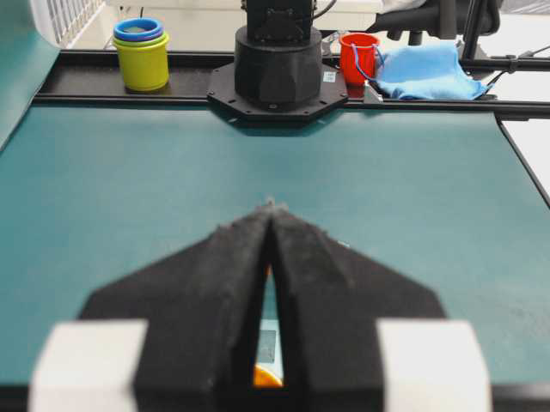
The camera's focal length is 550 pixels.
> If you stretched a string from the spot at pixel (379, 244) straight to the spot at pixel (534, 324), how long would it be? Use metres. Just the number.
0.163
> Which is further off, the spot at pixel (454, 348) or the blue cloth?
blue cloth
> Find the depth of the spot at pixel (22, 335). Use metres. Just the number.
0.459
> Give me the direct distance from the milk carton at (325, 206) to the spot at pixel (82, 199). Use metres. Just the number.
Not in this picture
